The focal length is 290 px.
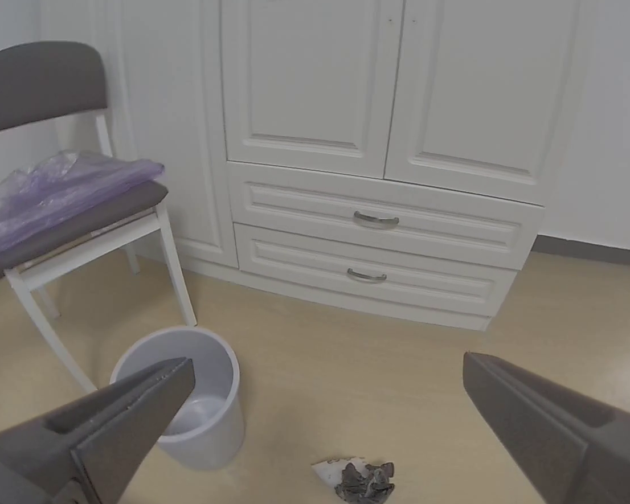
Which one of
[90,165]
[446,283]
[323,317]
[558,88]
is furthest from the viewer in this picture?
[323,317]

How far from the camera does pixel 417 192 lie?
2.087 ft

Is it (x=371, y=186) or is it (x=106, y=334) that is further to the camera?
(x=106, y=334)

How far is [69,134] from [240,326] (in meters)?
0.92

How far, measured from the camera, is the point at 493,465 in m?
0.52

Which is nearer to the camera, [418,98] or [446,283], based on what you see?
[418,98]

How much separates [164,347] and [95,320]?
479 mm

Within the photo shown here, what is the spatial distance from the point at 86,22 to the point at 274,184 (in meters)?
0.77

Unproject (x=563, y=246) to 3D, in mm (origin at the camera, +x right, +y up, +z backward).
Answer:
(1174, -9, -1144)

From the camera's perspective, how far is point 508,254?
0.66m

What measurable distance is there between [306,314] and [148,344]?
0.49 metres

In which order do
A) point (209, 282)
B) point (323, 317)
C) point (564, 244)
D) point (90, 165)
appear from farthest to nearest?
point (564, 244)
point (209, 282)
point (323, 317)
point (90, 165)

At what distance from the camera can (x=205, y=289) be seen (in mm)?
975

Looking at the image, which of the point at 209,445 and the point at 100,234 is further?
the point at 100,234

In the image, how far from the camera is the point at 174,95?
65.5 cm

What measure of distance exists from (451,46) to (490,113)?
6.16 inches

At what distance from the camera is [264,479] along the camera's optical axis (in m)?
0.53

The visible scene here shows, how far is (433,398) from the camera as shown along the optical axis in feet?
2.23

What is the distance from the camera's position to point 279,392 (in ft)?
2.29

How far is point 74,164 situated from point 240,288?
619 millimetres

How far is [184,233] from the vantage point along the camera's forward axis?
3.030 ft

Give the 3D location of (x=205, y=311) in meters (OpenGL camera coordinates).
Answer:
(-0.340, -0.188, -0.894)

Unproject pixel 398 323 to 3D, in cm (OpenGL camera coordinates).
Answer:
(25.3, -22.2, -88.2)
